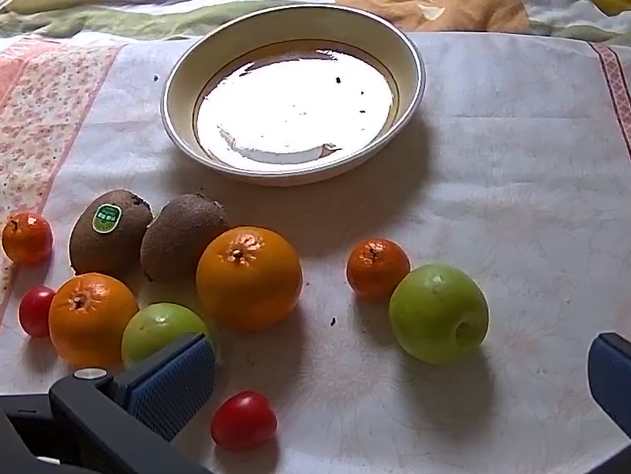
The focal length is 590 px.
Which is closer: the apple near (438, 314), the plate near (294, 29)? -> The apple
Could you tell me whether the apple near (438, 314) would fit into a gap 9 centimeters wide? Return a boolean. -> True
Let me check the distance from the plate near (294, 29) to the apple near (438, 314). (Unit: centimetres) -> 30.8 centimeters
